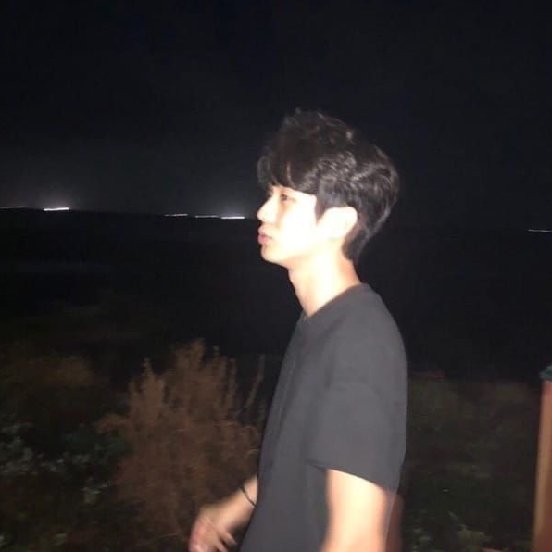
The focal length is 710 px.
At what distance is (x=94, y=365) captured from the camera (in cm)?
851

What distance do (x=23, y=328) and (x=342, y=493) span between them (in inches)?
380

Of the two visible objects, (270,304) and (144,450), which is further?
(270,304)

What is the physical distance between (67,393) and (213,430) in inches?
116

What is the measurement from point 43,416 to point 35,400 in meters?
0.36

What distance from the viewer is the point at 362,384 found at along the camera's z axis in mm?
1340

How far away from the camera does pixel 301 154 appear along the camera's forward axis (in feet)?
5.23

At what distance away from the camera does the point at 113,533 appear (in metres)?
4.47

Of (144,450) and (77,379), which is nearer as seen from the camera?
(144,450)

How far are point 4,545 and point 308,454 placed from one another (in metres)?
3.71

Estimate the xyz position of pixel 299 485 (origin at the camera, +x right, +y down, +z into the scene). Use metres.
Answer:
(0.05, 0.42, 1.44)

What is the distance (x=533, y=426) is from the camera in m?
6.67

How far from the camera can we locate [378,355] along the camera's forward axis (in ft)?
4.55

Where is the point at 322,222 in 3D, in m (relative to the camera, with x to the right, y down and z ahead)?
(0.10, -0.12, 1.57)

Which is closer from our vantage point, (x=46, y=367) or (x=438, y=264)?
(x=46, y=367)

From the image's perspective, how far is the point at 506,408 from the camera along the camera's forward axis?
23.3ft

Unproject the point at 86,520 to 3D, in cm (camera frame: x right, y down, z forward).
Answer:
(-124, 160, 468)

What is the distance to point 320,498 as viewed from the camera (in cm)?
142

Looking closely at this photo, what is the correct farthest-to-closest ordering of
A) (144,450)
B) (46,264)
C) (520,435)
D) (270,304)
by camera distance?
(46,264) > (270,304) > (520,435) > (144,450)

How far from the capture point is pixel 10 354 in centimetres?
767

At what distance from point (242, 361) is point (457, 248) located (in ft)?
235

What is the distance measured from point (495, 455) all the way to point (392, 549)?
4.09 metres

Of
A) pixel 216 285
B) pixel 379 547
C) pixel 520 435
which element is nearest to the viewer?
pixel 379 547
